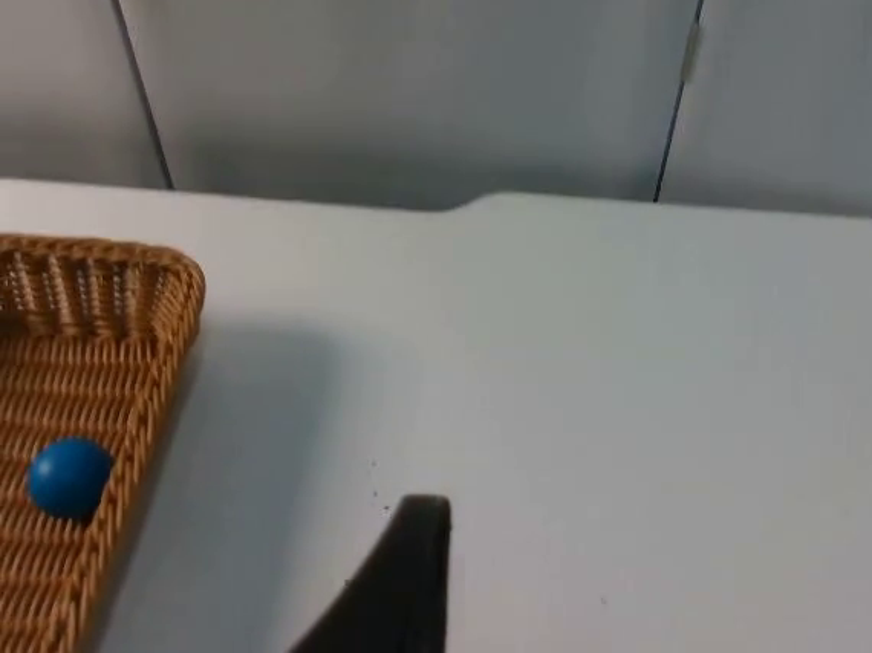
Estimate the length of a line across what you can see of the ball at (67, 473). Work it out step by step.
Physical span ≈ 4.2 cm
Edges: (55, 518), (78, 438)
Apparent span = sqrt((78 - 55)^2 + (518 - 438)^2) = 83 px
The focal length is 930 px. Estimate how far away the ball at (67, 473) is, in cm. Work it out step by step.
Depth = focal length * physical span / apparent span = 930 * 4.2 / 83 = 47.1 cm
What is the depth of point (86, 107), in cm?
73.0
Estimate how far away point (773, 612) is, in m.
0.502
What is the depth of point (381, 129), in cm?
72.3
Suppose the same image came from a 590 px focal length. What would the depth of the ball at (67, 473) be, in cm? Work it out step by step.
Depth = focal length * physical span / apparent span = 590 * 4.2 / 83 = 29.9 cm
